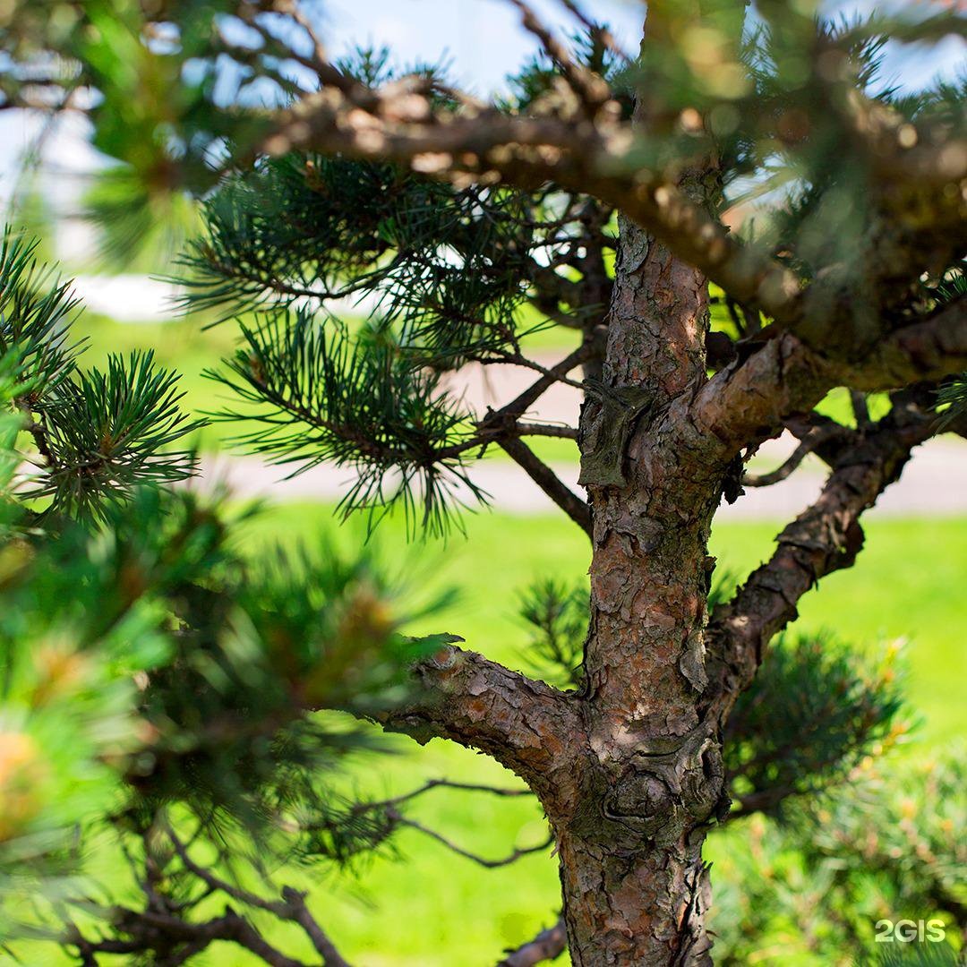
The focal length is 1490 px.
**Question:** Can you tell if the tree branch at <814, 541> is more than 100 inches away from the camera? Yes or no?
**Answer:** No

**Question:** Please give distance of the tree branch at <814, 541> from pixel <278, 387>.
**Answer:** ~37.4 centimeters

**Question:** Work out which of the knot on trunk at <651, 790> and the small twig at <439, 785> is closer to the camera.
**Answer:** The knot on trunk

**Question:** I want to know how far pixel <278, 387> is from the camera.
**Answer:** ~97.6 centimeters

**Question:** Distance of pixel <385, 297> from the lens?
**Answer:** ~103.3 centimeters

